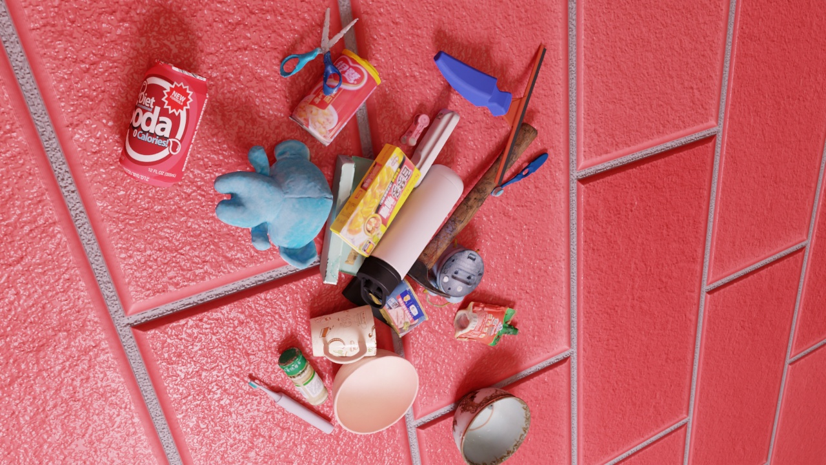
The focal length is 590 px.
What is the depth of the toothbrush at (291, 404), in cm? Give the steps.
Edges: (251, 381), (332, 431)
Physical span across the view ≈ 15.8 cm
Span in the image = √((332 − 251)² + (431 − 381)²) = 95 px
Depth = focal length × physical span / span in the image = 590 × 15.8 / 95 = 98.1 cm
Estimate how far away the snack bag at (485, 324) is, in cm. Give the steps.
Edges: (454, 319), (518, 330)
Physical span across the view ≈ 12.3 cm
Span in the image = √((518 − 454)² + (330 − 319)²) = 65 px
Depth = focal length × physical span / span in the image = 590 × 12.3 / 65 = 111.6 cm
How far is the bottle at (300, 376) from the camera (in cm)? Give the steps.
Edges: (284, 351), (324, 401)
Physical span across the view ≈ 10.5 cm
Span in the image = √((324 − 284)² + (401 − 351)²) = 64 px
Depth = focal length × physical span / span in the image = 590 × 10.5 / 64 = 96.8 cm
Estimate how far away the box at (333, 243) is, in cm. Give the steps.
Edges: (351, 156), (335, 284)
Physical span across the view ≈ 19.4 cm
Span in the image = √((351 − 335)² + (284 − 156)²) = 129 px
Depth = focal length × physical span / span in the image = 590 × 19.4 / 129 = 88.7 cm
